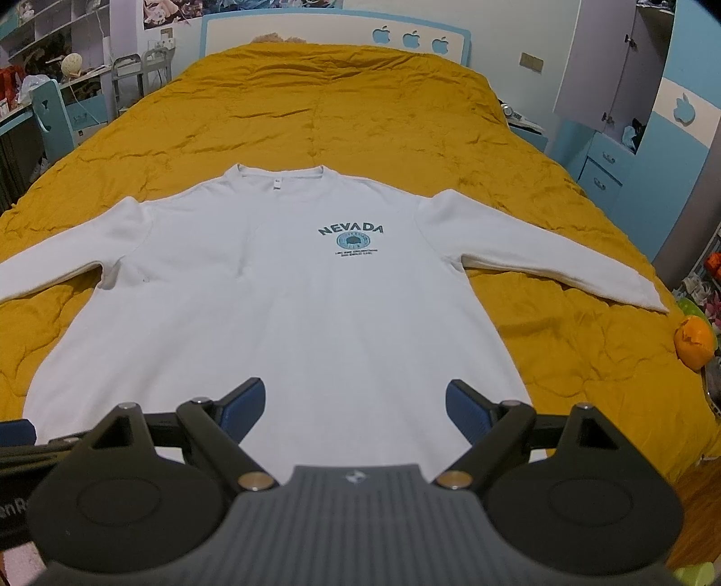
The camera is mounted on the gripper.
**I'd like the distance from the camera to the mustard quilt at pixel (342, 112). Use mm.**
~1006 millimetres

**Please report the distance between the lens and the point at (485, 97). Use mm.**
~1371 millimetres

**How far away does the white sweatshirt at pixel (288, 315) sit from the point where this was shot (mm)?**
~354 millimetres

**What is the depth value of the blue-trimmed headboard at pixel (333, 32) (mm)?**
~1447 millimetres

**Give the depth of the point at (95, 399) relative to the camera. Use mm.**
~222 millimetres

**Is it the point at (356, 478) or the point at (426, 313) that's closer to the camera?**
the point at (356, 478)

